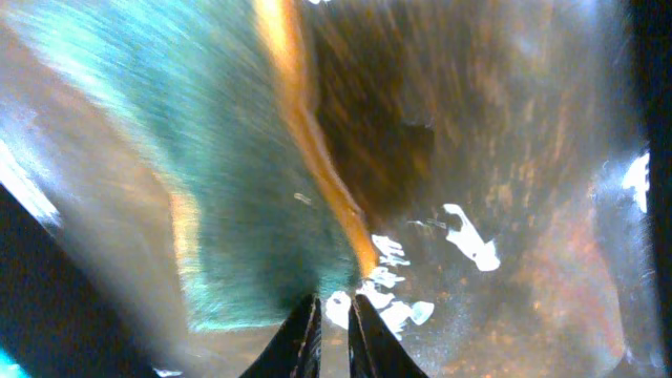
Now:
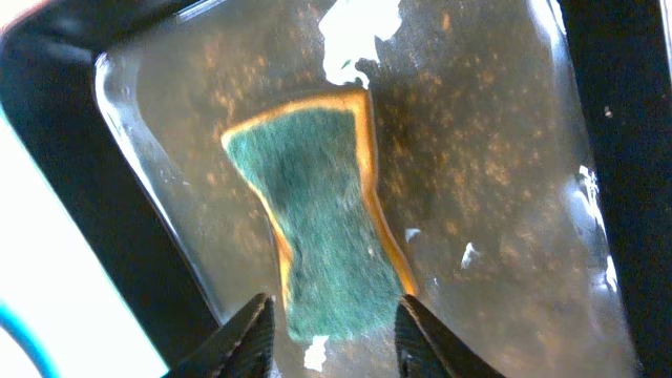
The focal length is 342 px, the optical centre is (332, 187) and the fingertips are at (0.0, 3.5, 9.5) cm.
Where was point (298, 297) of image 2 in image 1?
[204, 272]
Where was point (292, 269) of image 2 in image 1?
[192, 232]
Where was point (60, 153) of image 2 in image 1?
out of view
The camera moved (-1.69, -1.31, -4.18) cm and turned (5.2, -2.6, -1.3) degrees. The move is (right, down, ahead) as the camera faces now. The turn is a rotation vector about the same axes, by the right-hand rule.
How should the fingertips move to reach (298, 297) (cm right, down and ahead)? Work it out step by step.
Match in image 1: (204, 272)
Lens distortion: small
With the camera's turn undone = (204, 272) rotated by (-5.2, 2.6, 1.3) degrees = (216, 301)
Disparity in x = 216 - 298 = -82 px
Pixels from centre = 216 - 332 = -116 px
Depth = (focal length · move right - pixels from centre · move ahead) / disparity = (342 · (-1.69) - (-116) · (-4.18)) / (-82) = (-577.98 - 484.88) / (-82) = -1062.86 / (-82) = 13.0 cm
Right of the camera = (x - centre x) · depth / focal length = (298 - 332) · 13.0 / 342 = -1.3 cm
Down from the camera = (y - centre y) · depth / focal length = (297 - 187) · 13.0 / 342 = 4.2 cm
From the fingertips = (right, down, depth) - fingertips = (-1.3, 4.2, 13.0) - (0.0, 3.5, 9.5) = (-1.3, 0.7, 3.5) cm
Is that point where the fingertips would close? no
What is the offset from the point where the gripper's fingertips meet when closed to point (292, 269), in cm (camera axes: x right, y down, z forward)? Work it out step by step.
Match in image 1: (192, 232)
Lens distortion: small
With the camera's turn undone = (192, 232) rotated by (-5.2, 2.6, 1.3) degrees = (206, 260)
Disparity in x = 206 - 292 = -86 px
Pixels from centre = 206 - 332 = -126 px
Depth = (focal length · move right - pixels from centre · move ahead) / disparity = (342 · (-1.69) - (-126) · (-4.18)) / (-86) = (-577.98 - 526.68) / (-86) = -1104.66 / (-86) = 12.8 cm
Right of the camera = (x - centre x) · depth / focal length = (292 - 332) · 12.8 / 342 = -1.5 cm
Down from the camera = (y - centre y) · depth / focal length = (269 - 187) · 12.8 / 342 = 3.1 cm
From the fingertips = (right, down, depth) - fingertips = (-1.5, 3.1, 12.8) - (0.0, 3.5, 9.5) = (-1.5, -0.4, 3.3) cm
Is that point where the fingertips would close? no
